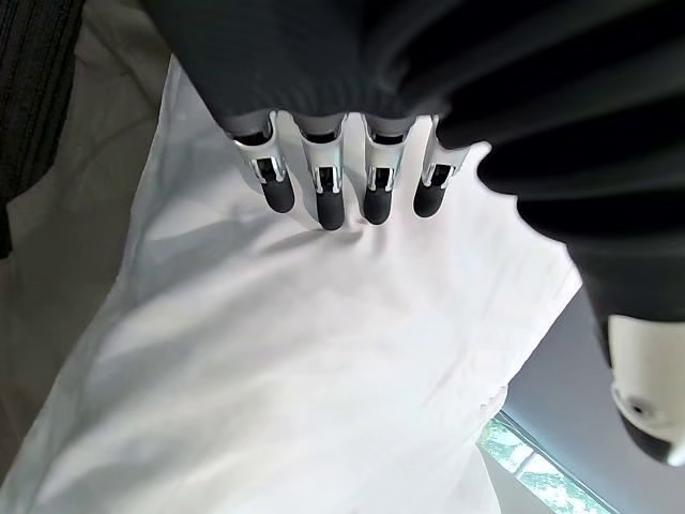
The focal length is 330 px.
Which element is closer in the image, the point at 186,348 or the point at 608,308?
the point at 608,308

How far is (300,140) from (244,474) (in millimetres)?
187

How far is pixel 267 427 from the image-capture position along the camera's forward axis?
0.190 meters

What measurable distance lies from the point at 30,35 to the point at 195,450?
65.6cm

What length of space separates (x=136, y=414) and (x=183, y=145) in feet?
0.456

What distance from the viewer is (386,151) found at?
12.3 cm

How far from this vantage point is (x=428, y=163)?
129mm

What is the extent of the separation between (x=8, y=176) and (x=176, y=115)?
544 mm

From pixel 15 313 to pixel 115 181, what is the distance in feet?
0.657

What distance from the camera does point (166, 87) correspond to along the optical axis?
171 millimetres

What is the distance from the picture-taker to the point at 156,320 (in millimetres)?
169

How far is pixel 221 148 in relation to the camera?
0.167 metres

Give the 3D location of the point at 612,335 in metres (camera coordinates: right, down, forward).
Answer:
(0.060, 0.014, 0.077)

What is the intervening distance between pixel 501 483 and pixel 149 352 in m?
1.071

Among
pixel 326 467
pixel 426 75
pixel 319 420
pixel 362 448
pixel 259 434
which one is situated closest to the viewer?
pixel 426 75

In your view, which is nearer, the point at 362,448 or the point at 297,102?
the point at 297,102

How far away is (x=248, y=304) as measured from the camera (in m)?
0.171

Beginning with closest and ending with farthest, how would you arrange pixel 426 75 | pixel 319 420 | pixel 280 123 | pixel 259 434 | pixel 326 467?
pixel 426 75 < pixel 280 123 < pixel 259 434 < pixel 319 420 < pixel 326 467

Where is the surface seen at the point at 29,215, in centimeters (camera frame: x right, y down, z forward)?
(-30.9, -5.8, 32.2)

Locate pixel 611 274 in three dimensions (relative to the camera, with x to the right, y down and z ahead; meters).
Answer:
(0.051, 0.000, 0.066)

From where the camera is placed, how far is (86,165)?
0.903ft

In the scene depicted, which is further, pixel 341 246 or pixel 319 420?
pixel 319 420

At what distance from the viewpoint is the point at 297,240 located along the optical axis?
0.568 ft
